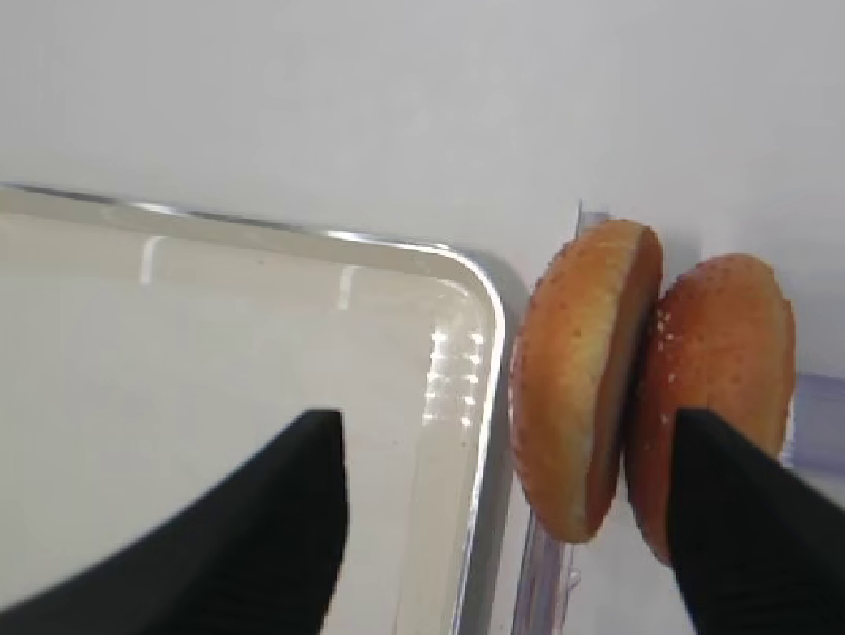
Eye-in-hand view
Is the gripper more to the left than the bun at 591,304 is?
A. Yes B. No
A. Yes
How far should the end effector advance along its axis to be level with the bun at 591,304?
A. 34 millimetres B. 68 millimetres
B. 68 millimetres
